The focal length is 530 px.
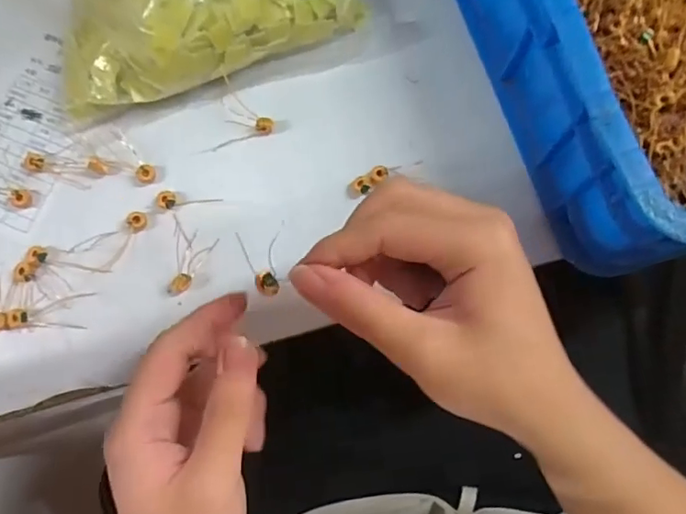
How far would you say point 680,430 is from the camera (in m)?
0.480

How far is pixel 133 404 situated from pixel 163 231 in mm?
122

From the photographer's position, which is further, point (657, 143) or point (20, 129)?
point (20, 129)

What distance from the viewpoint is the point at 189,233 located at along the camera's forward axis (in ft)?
1.071

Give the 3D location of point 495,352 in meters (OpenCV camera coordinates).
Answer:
(0.059, 0.037, 0.207)

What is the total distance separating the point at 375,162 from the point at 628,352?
0.369 meters

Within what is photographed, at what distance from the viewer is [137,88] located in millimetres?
322

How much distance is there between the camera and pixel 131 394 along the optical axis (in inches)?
9.39

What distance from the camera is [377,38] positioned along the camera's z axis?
353 mm

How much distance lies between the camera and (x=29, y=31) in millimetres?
358

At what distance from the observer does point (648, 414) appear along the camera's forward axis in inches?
20.09

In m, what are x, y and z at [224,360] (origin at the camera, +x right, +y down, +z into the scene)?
(-0.053, 0.046, 0.239)

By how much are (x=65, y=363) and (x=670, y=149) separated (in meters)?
0.362

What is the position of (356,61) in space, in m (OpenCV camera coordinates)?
(0.009, -0.129, 0.353)

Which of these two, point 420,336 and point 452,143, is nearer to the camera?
point 420,336

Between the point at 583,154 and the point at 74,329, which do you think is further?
the point at 74,329

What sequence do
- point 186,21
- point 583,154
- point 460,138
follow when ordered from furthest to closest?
point 460,138, point 186,21, point 583,154

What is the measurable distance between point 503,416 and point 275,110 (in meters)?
0.230

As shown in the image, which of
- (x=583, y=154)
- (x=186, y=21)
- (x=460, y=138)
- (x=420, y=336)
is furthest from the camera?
(x=460, y=138)

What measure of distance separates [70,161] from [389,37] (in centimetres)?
22.0

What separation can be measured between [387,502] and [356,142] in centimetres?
28.5

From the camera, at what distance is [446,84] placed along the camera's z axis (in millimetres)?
346

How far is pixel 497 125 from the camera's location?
333mm
